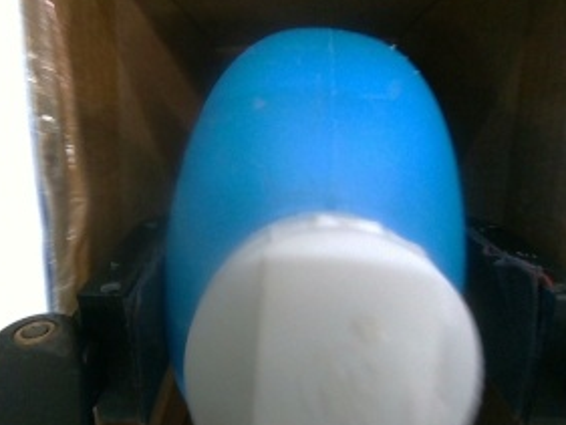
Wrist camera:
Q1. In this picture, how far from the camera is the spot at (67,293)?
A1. 7.0 centimetres

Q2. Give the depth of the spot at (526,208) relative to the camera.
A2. 8.2 centimetres

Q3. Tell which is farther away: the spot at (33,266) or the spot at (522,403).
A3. the spot at (33,266)

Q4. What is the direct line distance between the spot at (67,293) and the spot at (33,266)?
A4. 21.9 centimetres

